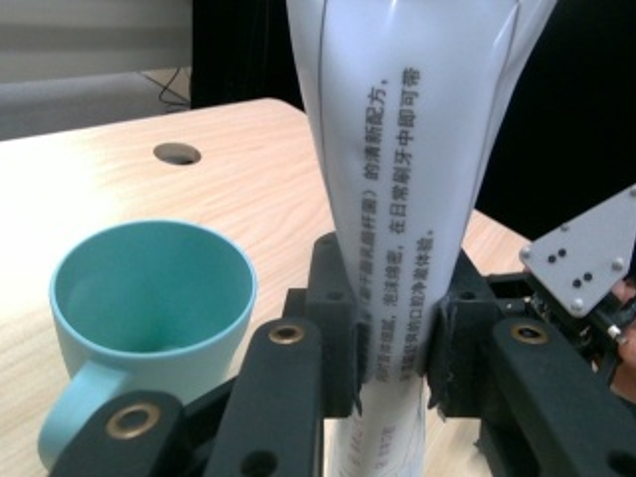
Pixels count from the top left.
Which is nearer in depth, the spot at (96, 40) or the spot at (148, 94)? The spot at (96, 40)
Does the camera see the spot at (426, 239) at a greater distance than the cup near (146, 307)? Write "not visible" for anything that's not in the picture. No
